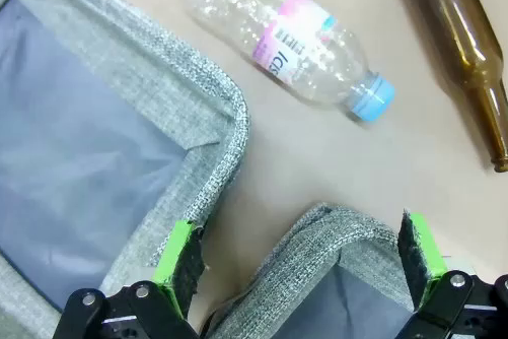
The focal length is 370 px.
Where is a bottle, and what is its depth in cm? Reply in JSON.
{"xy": [281, 28], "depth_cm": 22.3}
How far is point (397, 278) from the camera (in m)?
0.246
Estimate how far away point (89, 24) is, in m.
0.239
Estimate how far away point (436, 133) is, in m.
0.283
